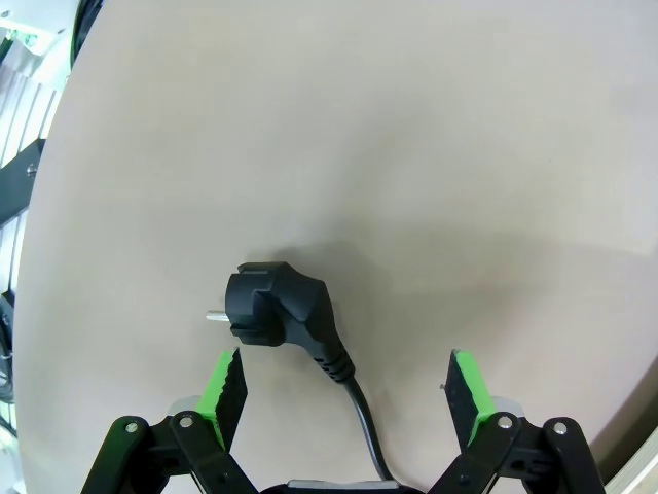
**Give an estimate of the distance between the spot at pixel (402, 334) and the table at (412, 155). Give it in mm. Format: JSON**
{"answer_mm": 85}

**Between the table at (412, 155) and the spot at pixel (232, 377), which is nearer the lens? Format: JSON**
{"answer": "spot at pixel (232, 377)"}

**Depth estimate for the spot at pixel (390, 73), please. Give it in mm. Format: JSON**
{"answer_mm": 149}

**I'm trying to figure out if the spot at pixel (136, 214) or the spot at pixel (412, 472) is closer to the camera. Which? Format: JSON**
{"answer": "spot at pixel (136, 214)"}

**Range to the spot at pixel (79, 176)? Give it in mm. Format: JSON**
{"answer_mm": 167}

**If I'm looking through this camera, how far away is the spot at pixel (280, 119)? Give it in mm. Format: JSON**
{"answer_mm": 157}

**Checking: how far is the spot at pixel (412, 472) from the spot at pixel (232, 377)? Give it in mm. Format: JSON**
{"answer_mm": 144}

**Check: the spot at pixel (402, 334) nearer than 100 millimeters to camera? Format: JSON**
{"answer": false}

